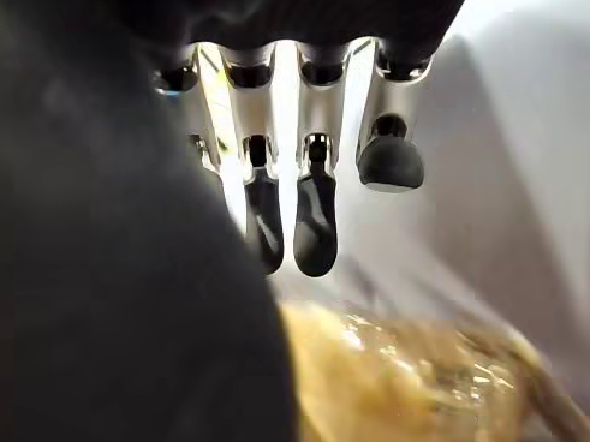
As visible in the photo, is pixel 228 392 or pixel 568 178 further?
pixel 568 178

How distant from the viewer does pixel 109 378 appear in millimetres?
62

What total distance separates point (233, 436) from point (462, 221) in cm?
9.3

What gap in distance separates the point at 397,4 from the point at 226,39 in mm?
38

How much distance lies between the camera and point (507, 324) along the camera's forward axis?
14.8cm

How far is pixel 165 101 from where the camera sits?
9.0 cm

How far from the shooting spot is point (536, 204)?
104mm

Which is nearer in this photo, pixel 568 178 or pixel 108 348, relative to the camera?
pixel 108 348

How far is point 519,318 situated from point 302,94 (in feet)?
0.388

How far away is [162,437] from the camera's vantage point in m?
0.065

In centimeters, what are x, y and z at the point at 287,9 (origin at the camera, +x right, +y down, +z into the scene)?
(-0.1, -4.5, 8.0)

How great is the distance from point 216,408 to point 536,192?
99 mm

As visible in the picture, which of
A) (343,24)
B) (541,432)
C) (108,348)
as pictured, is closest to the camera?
(108,348)

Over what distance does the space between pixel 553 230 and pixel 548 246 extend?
0.036 ft

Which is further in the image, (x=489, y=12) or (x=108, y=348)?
(x=489, y=12)

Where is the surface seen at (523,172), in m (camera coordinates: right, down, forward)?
(0.065, -0.014, 0.106)

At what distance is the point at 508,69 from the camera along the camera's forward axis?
107mm

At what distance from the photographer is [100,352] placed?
6.1cm

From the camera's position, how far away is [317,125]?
5.17 inches

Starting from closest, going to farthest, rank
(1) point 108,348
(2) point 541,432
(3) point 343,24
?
(1) point 108,348 < (3) point 343,24 < (2) point 541,432

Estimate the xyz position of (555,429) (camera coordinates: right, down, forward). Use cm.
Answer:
(7.4, 5.9, 10.5)

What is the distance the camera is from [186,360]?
69 mm

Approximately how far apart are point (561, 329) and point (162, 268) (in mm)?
103
